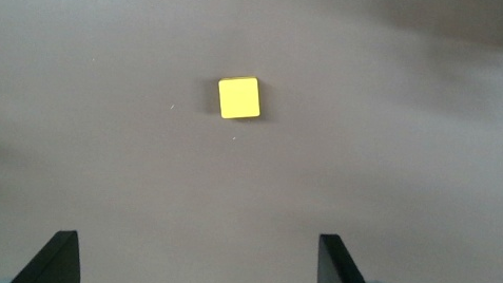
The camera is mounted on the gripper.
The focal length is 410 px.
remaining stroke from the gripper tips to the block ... 36.7 cm
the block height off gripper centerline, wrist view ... 1.5 cm up
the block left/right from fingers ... 2.6 cm to the right
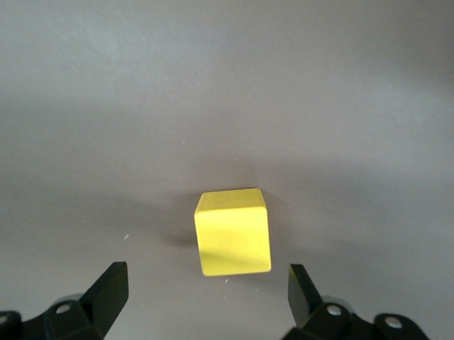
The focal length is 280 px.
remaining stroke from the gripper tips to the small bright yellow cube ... 2.7 cm
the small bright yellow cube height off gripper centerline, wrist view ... 1.5 cm up
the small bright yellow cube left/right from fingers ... 1.4 cm to the right
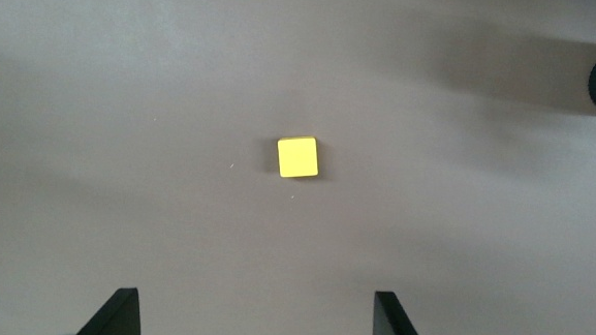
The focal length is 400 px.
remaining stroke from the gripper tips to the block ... 36.6 cm
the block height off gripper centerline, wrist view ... 1.5 cm up
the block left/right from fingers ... 2.8 cm to the right
